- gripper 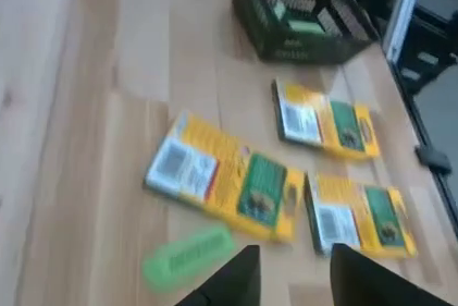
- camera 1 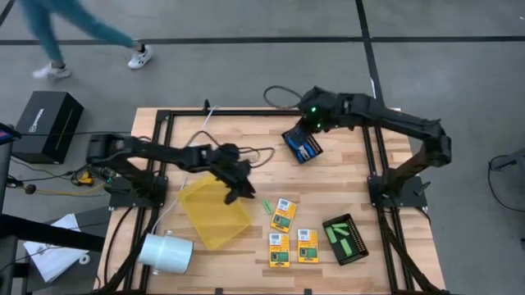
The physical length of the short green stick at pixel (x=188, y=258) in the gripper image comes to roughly 6 cm.
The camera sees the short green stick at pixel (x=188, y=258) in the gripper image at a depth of 23 cm.
